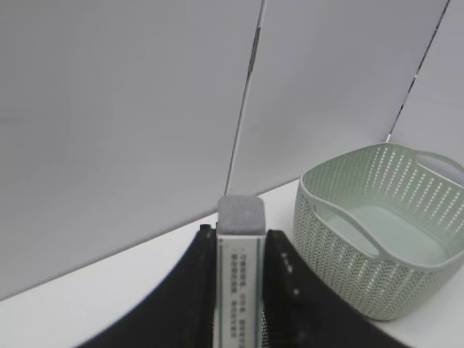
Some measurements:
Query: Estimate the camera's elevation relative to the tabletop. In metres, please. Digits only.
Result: 0.277
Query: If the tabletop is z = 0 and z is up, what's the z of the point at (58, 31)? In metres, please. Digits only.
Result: 0.218
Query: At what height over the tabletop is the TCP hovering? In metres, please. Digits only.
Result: 0.190
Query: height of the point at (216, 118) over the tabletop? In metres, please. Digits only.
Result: 0.132
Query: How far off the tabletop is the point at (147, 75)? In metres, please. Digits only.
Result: 0.184
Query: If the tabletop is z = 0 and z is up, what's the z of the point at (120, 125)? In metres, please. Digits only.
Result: 0.143
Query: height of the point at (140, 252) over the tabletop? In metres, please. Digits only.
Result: 0.000
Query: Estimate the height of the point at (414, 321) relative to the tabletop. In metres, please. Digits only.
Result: 0.000
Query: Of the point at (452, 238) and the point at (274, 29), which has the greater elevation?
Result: point at (274, 29)
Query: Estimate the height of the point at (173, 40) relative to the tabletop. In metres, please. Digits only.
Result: 0.210
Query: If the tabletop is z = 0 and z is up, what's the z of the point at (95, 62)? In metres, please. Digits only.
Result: 0.196
